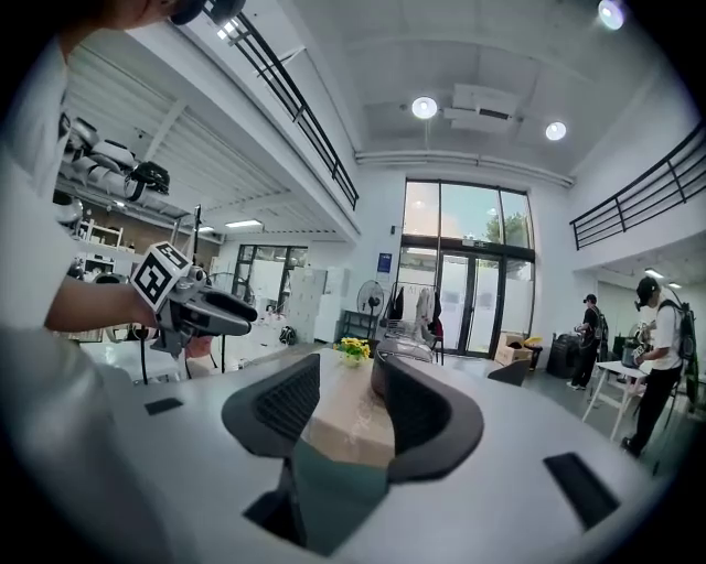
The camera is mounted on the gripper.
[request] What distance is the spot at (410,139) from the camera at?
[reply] It's about 379.8 centimeters away.
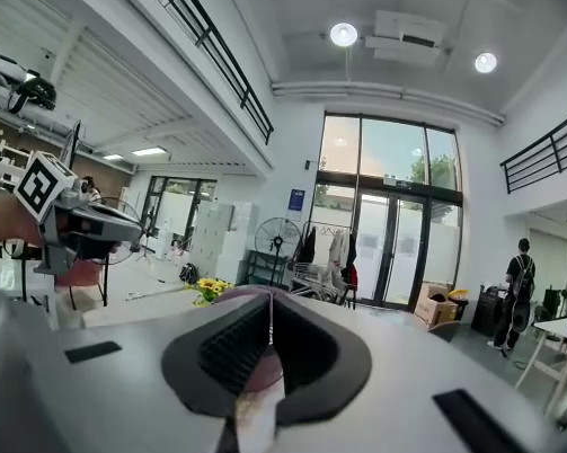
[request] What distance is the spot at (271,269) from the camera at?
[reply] It's about 342.7 centimeters away.
